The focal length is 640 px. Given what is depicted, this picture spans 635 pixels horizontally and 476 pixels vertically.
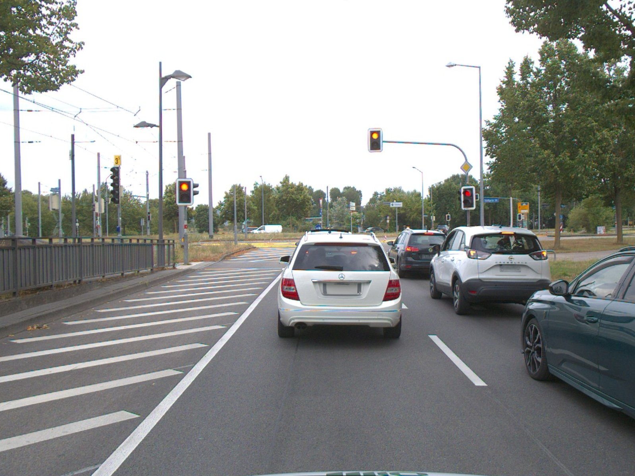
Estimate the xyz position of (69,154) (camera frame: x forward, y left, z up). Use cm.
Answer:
(1353, 514, 166)

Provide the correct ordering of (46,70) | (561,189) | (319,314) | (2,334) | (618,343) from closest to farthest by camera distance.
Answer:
(618,343) < (319,314) < (2,334) < (46,70) < (561,189)

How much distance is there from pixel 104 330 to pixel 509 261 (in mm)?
6806

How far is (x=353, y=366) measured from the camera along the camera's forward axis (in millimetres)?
7355

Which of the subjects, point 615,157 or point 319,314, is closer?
point 319,314

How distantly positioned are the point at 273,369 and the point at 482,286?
536cm

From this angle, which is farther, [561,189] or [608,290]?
[561,189]

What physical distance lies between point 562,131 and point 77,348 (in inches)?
1224

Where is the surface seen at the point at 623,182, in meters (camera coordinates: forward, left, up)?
(42.61, -20.70, 3.59)

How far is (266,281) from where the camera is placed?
17956 millimetres

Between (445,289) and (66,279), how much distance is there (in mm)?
7618

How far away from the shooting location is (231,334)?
9.36 meters

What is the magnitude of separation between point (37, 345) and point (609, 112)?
1066 cm

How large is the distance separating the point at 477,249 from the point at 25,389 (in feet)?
25.1

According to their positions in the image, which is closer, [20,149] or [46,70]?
[46,70]

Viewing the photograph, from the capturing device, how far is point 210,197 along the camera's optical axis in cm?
5443

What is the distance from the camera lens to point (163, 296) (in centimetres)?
1443

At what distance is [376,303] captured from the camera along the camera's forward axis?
328 inches

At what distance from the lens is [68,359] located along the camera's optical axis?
304 inches

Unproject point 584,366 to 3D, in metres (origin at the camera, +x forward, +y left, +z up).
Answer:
(5.70, -2.40, -1.10)

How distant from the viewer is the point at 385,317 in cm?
828

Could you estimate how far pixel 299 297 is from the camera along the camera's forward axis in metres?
8.37

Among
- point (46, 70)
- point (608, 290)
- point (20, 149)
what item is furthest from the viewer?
point (20, 149)
